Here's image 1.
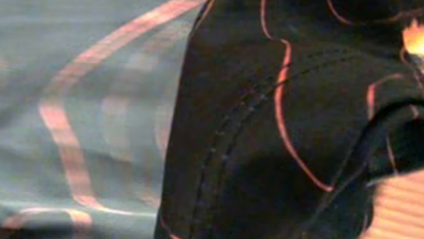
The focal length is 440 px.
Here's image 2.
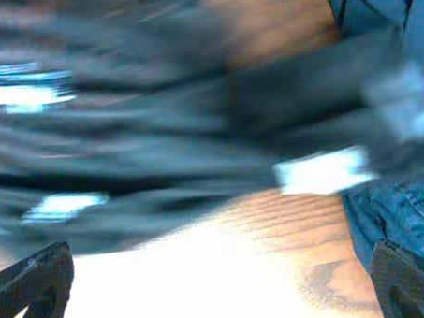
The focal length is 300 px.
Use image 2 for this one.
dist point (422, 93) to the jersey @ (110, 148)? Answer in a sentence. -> That's roughly 27 cm.
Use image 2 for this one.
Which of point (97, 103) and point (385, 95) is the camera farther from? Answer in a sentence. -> The farther one is point (97, 103).
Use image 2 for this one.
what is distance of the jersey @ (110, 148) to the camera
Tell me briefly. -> 28 cm.
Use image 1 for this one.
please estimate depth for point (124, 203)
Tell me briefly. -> Close to 18 cm.
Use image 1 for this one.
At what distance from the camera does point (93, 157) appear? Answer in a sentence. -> It's roughly 17 cm from the lens.
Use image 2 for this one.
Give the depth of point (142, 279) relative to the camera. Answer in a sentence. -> The depth is 27 cm.
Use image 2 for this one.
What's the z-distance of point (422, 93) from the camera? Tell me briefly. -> Estimated at 24 cm.
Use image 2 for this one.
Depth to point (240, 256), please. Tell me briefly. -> 26 cm, roughly.
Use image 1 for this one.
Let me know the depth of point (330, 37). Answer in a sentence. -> The camera is 14 cm from point (330, 37).
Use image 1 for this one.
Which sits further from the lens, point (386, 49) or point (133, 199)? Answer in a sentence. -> Point (133, 199) is the farther one.
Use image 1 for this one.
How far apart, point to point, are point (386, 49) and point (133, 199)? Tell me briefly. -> Around 11 cm, point to point.
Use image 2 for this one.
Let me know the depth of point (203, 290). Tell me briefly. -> Somewhere near 26 cm.
